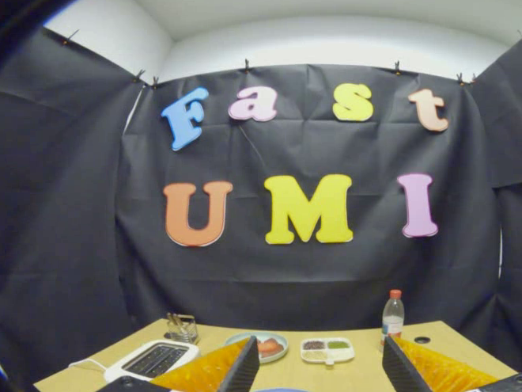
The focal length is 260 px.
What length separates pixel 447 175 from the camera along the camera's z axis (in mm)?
895

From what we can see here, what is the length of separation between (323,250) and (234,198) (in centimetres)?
43.8

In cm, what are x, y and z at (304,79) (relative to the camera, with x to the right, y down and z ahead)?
(17.1, -68.5, 115.1)

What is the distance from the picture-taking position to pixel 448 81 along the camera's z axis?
1004 mm

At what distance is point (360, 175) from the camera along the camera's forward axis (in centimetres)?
100.5

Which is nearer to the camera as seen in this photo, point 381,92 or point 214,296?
point 214,296

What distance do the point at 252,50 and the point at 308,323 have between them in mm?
1655

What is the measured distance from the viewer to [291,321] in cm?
90.5

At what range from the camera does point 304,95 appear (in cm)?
113.1

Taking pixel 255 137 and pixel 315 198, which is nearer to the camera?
pixel 315 198

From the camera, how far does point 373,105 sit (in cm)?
106.7

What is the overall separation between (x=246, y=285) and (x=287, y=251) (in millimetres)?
230

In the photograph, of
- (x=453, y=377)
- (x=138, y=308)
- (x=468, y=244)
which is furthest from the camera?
(x=138, y=308)

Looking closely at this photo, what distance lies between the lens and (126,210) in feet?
3.629

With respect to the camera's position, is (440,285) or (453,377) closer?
(453,377)

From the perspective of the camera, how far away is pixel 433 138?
38.06 inches

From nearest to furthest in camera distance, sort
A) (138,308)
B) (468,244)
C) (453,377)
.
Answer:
(453,377) < (468,244) < (138,308)

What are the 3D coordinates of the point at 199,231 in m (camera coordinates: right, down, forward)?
(-0.266, 0.163, 1.058)

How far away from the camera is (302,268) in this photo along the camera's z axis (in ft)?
3.150

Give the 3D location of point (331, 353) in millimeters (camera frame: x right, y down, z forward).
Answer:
(173, 509, 570)

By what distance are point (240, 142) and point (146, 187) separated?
51.0 centimetres

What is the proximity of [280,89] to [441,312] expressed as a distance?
1436 mm

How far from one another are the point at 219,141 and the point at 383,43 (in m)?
1.178
